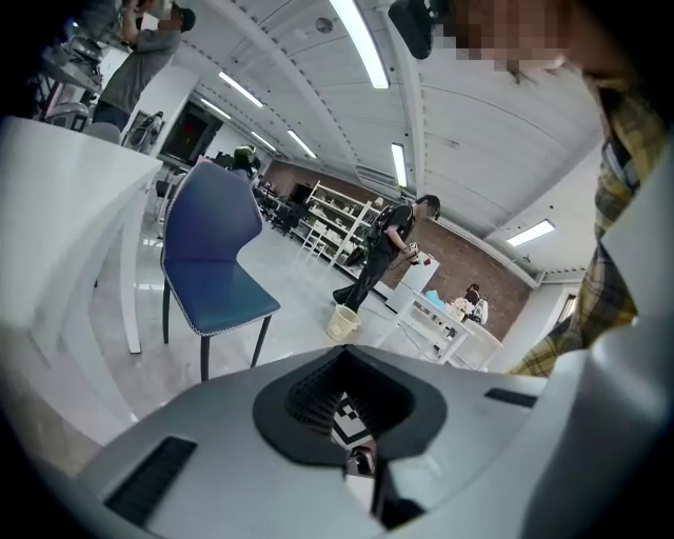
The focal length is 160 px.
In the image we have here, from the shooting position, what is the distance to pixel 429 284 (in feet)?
12.548

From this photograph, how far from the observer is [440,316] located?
3.616 ft

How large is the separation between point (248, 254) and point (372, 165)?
12.362ft

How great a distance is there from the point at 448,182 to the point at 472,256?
2.040m

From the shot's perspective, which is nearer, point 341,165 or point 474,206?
point 474,206

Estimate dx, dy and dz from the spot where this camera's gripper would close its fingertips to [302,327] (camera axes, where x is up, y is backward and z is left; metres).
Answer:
(-0.477, -1.227, 0.339)

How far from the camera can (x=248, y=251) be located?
210.2cm

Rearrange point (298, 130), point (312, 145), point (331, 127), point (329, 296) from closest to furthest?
point (329, 296), point (331, 127), point (298, 130), point (312, 145)

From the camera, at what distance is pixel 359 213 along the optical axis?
428.5 centimetres

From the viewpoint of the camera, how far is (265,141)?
14.745ft

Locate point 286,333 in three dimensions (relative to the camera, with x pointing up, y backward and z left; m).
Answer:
(-0.513, -1.166, 0.419)

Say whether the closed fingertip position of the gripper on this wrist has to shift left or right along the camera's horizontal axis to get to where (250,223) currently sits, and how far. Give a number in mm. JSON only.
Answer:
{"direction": "left", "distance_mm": 457}

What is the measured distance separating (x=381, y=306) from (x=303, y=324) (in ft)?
8.337

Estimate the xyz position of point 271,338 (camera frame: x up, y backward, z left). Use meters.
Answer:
(-0.500, -1.022, 0.489)

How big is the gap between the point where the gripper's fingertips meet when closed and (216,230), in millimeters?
738

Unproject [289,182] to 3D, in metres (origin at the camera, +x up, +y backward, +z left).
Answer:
(3.168, -5.320, 1.891)

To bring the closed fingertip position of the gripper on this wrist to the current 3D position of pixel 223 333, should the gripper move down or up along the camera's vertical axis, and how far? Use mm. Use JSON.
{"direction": "down", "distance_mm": 339}

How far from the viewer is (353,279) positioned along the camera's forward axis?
411.2 centimetres

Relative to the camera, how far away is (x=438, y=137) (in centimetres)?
176.3

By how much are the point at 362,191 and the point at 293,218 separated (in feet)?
7.398

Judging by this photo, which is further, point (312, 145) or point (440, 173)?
point (312, 145)

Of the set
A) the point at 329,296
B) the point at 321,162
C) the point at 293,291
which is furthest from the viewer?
the point at 321,162

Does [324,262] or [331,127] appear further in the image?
[324,262]

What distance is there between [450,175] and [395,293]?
9.080 ft

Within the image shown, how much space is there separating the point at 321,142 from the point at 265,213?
9.535ft

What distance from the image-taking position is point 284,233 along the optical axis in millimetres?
4640

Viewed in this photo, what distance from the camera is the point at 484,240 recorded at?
314.9 cm
